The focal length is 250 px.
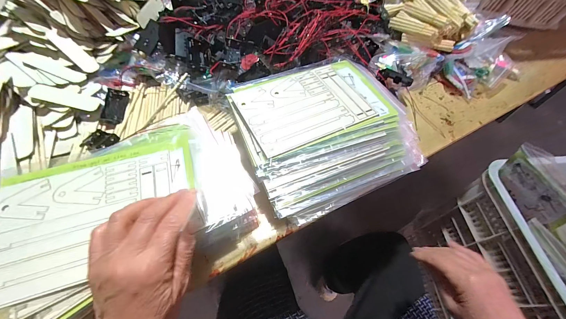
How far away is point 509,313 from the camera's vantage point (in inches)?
10.96

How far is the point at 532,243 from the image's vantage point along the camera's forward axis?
1.506 feet

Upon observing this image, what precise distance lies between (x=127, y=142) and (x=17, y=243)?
0.477 feet

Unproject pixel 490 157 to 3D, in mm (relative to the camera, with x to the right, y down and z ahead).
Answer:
(943, -9, 1131)

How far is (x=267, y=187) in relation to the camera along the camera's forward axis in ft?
1.042

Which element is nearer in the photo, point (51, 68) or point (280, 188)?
point (280, 188)

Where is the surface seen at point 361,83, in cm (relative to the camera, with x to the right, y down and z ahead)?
(12.7, -12.4, 40.5)

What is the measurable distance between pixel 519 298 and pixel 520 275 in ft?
0.158

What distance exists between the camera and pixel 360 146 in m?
0.351

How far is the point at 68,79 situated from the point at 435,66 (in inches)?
26.98

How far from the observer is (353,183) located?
354 mm

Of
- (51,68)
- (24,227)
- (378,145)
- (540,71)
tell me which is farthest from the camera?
(540,71)

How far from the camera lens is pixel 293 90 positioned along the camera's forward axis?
382mm

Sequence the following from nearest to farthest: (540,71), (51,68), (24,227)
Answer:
(24,227) < (51,68) < (540,71)

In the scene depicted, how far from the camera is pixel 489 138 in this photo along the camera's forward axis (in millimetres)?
1141

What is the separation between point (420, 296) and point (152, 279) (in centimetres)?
49.3

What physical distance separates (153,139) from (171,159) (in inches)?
1.80

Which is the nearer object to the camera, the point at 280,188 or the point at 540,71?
the point at 280,188

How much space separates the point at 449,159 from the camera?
1.332 meters

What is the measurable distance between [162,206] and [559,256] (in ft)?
2.066

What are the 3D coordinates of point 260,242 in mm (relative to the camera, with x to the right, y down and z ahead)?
(-29, 110, 332)

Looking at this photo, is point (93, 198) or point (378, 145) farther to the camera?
point (378, 145)

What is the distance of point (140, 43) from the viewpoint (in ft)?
1.444
